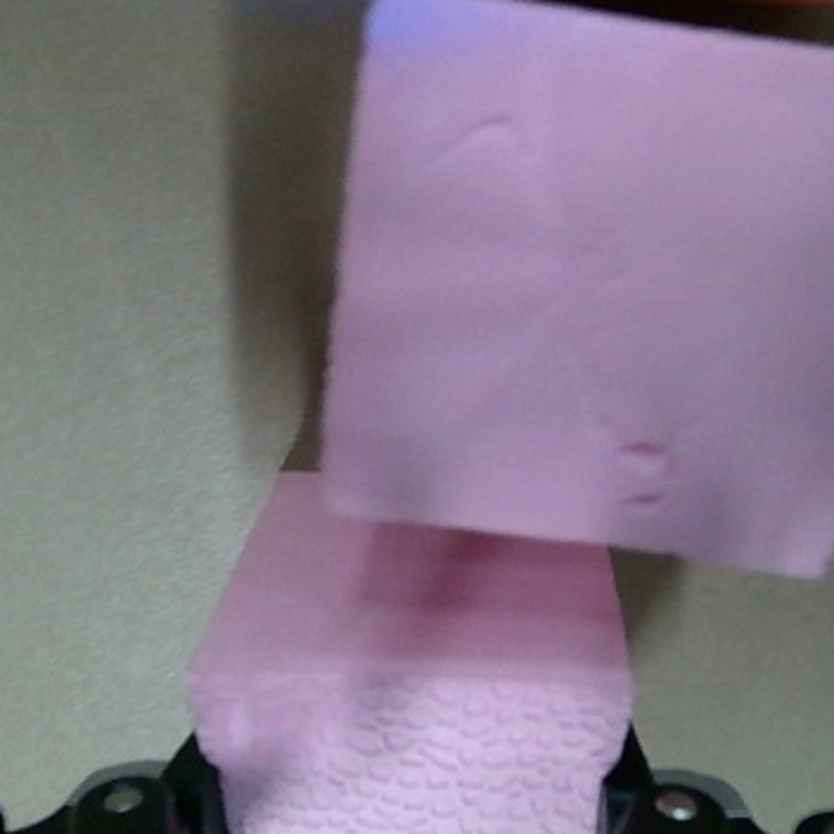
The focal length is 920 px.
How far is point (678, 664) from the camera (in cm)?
18.6
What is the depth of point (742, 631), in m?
0.183
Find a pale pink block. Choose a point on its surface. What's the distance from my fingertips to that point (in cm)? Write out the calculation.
Where the fingertips would meet: at (423, 748), depth: about 16.4 cm
Pale pink block: at (413, 693), depth: about 12.0 cm
Ahead = object depth - fingertip depth = 12.0 - 16.4 = -4.4 cm
Right of the fingertips: about 0.1 cm
Down from the fingertips: about -2.4 cm
Total distance = sqrt(ahead^2 + right^2 + down^2) = sqrt((-4.4)^2 + 0.1^2 + (-2.4)^2) = 5.0 cm
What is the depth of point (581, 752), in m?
0.122
